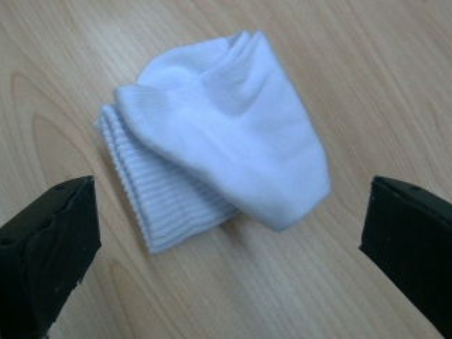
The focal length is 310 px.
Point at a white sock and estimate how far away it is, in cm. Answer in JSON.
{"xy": [221, 119], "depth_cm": 15.0}
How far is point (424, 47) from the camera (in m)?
0.23
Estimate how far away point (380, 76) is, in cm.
21.2
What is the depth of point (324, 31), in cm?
21.3
